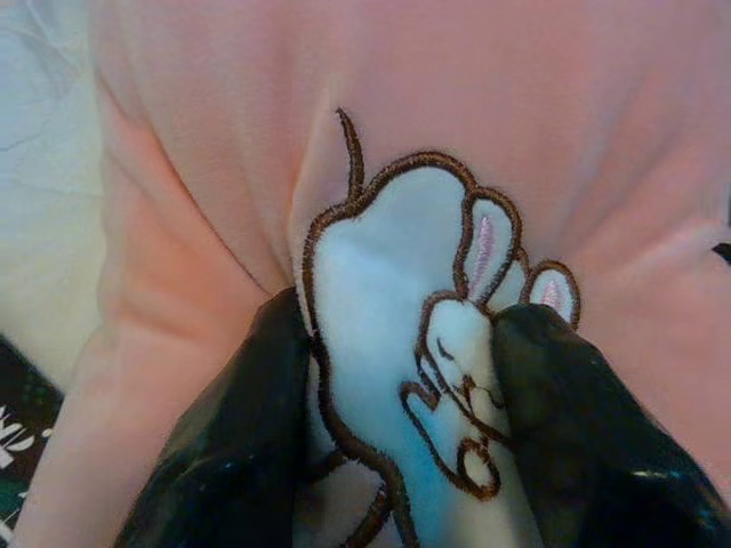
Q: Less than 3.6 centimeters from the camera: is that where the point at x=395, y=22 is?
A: No
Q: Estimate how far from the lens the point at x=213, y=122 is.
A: 8.7 centimeters
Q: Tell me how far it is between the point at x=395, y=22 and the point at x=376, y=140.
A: 2.1 centimeters
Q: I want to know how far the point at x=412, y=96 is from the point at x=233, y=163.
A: 3.6 centimeters
